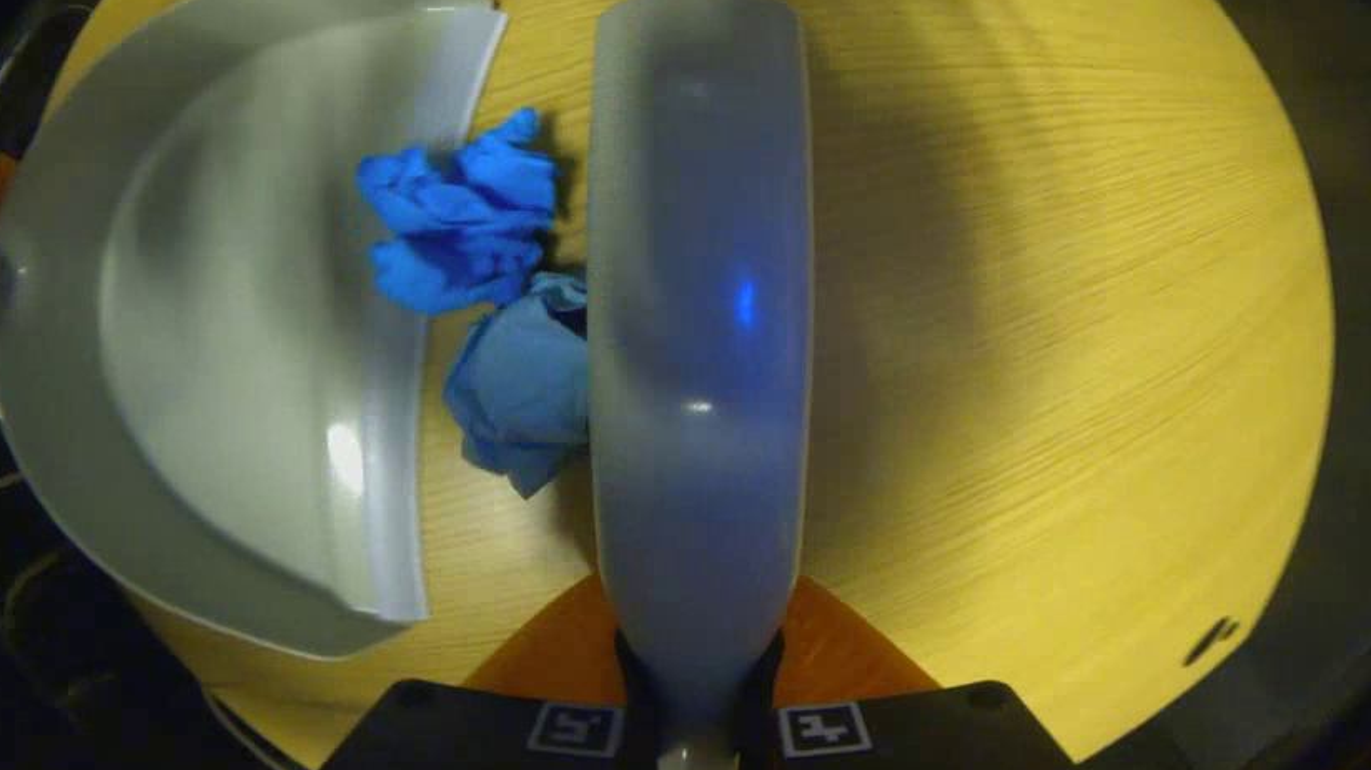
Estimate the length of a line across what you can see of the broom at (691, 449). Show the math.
Real span: about 3.4 cm
Opposite edges: (593, 449), (806, 449)
Span in the image = 806 - 593 = 213 px
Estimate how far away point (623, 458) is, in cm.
8.0
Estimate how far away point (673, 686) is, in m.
0.084
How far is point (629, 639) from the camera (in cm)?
8.7
